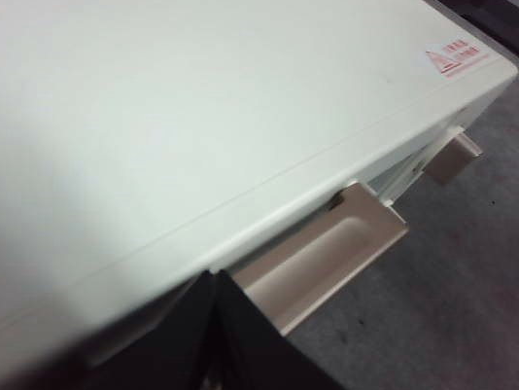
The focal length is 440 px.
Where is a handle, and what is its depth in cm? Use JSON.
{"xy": [325, 254], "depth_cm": 14.7}
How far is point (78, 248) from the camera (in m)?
0.118
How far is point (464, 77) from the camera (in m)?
0.215
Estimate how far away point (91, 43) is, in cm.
16.9
